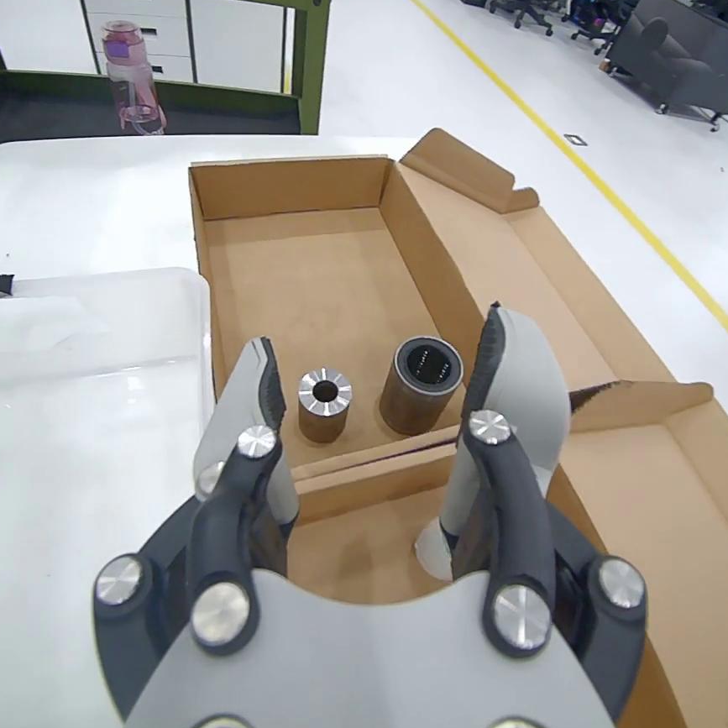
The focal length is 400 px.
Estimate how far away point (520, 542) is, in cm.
6.7
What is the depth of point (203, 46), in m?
1.624
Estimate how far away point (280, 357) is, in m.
0.355
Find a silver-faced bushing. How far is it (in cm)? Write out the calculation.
Pixel: (325, 405)
Edges: (298, 405), (349, 405)
Apparent size = 349 - 298 = 51 px
True size ≈ 3.6 cm
Depth = focal length · true size / apparent size = 400 · 3.6 / 51 = 28.2 cm
